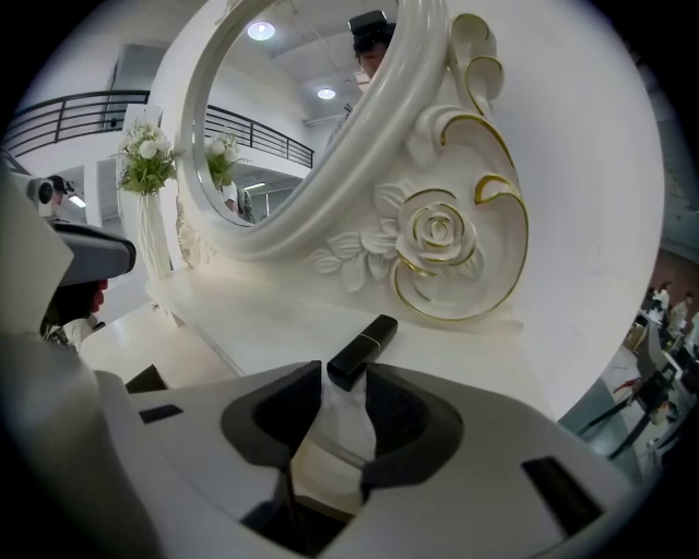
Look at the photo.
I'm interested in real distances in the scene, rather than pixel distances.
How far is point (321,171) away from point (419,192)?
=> Roughly 8.6 centimeters.
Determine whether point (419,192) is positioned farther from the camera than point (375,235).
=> No
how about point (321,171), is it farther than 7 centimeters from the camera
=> Yes
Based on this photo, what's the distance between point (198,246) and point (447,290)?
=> They're about 46.6 centimeters apart.
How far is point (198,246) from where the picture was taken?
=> The camera is 29.9 centimeters from point (198,246).
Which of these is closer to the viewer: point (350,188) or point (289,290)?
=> Point (350,188) is nearer the lens.
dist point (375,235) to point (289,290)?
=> It comes to 13.8 centimeters.
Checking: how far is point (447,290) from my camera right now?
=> The depth is 13.0 centimeters.
